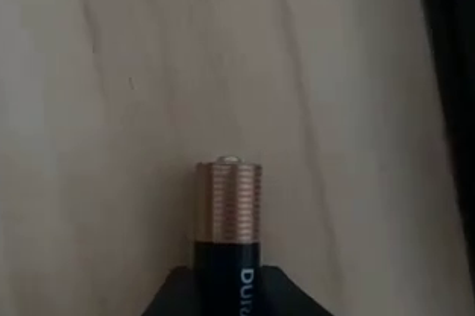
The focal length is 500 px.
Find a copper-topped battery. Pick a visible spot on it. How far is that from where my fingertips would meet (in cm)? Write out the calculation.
Where the fingertips would meet: pixel (218, 292), depth ≈ 10.9 cm
Copper-topped battery: pixel (228, 176), depth ≈ 9.7 cm
Forward = object depth - fingertip depth = 9.7 - 10.9 = -1.2 cm
Right of the fingertips ≈ 0.1 cm
Down from the fingertips ≈ -2.4 cm
Distance = √(forward² + right² + down²) = √((-1.2)² + 0.1² + (-2.4)²) = 2.7 cm
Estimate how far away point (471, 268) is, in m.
0.12
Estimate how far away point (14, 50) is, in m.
0.10
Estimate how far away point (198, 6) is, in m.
0.11
